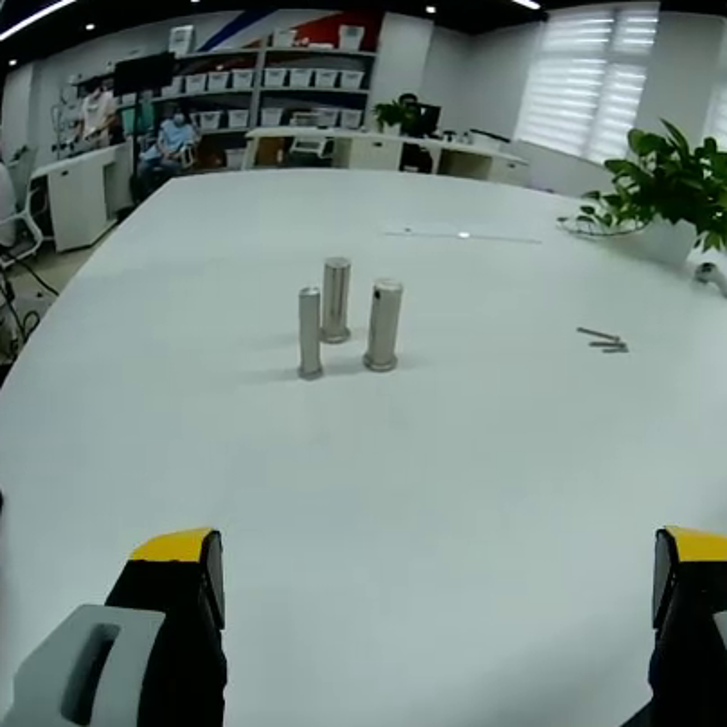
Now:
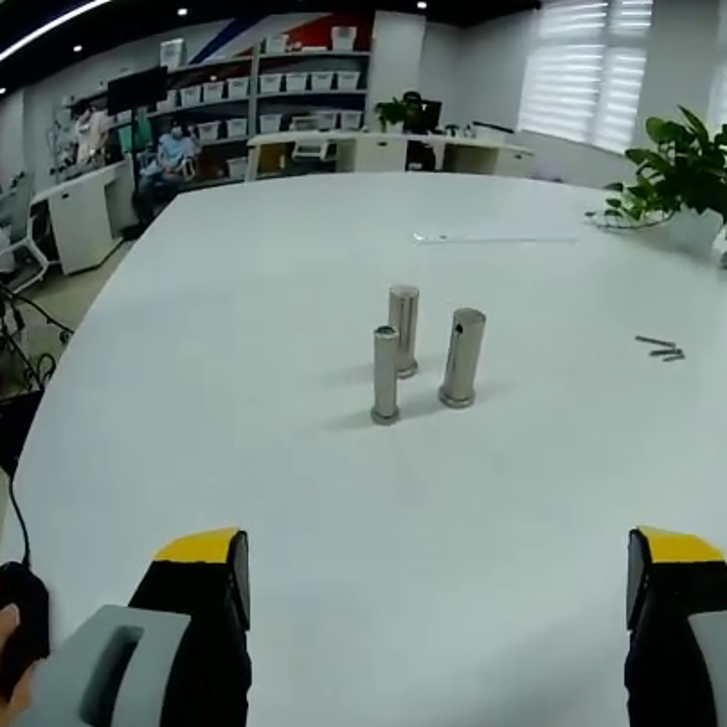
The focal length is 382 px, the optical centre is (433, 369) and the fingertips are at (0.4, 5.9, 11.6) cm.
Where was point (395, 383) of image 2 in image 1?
[318, 343]
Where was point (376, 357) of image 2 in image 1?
[301, 318]
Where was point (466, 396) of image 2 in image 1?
[387, 361]
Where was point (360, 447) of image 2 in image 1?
[280, 397]
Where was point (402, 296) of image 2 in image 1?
[334, 266]
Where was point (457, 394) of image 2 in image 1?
[378, 359]
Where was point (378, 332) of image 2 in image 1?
[302, 294]
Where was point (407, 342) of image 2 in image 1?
[339, 311]
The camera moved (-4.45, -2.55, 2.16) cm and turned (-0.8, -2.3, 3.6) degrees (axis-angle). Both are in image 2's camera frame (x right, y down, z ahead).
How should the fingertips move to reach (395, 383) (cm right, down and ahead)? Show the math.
Same point in image 1: (318, 343)
Lens distortion: small
Corrected for the turn = (318, 343) rotated by (0.8, 2.3, -3.6) degrees = (333, 345)
Disparity in x = 333 - 395 = -62 px
Pixels from centre = 333 - 433 = -100 px
Depth = (focal length * move right - pixels from centre * move ahead) / disparity = (382 * (-4.45) - (-100) * 2.16) / (-62) = (-1699.9 - (-216)) / (-62) = -1483.9 / (-62) = 23.9 cm
Right of the camera = (x - centre x) * depth / focal length = (395 - 433) * 23.9 / 382 = -2.4 cm
Down from the camera = (y - centre y) * depth / focal length = (383 - 369) * 23.9 / 382 = 0.9 cm
Offset = (right, down, depth) - fingertips = (-2.4, 0.9, 23.9) - (0.4, 5.9, 11.6) = (-2.8, -5.0, 12.3) cm
If I closed now, would that point be between the fingertips? no
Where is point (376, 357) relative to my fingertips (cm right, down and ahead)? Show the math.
Same point in image 1: (301, 318)
Lens distortion: too large to triangulate
Depth by eye ≈ 21.7 cm
Right of the camera = (x - centre x) * depth / focal length = (376 - 433) * 21.7 / 382 = -3.2 cm
Down from the camera = (y - centre y) * depth / focal length = (357 - 369) * 21.7 / 382 = -0.7 cm
Offset = (right, down, depth) - fingertips = (-3.2, -0.7, 21.7) - (0.4, 5.9, 11.6) = (-3.6, -6.6, 10.1) cm
If I closed now, would that point be between the fingertips? no
